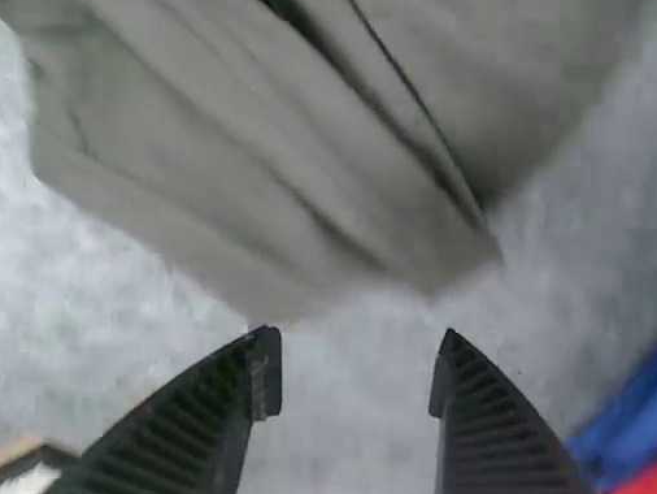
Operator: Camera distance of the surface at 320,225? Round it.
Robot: 0.18 metres
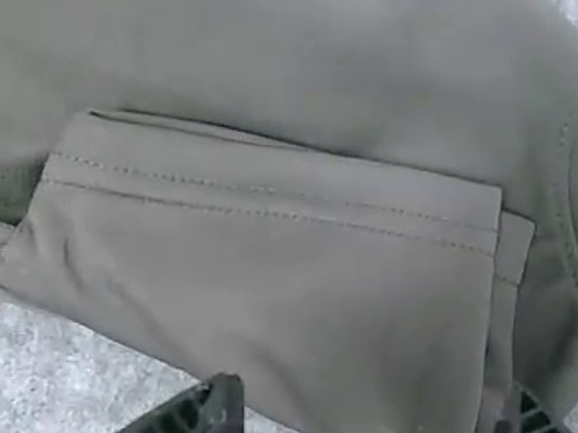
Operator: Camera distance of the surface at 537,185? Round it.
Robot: 0.20 metres
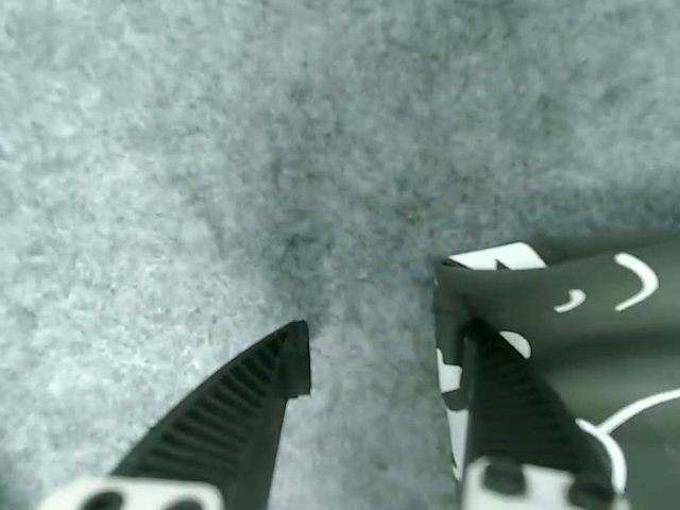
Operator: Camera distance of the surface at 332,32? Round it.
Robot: 0.10 metres
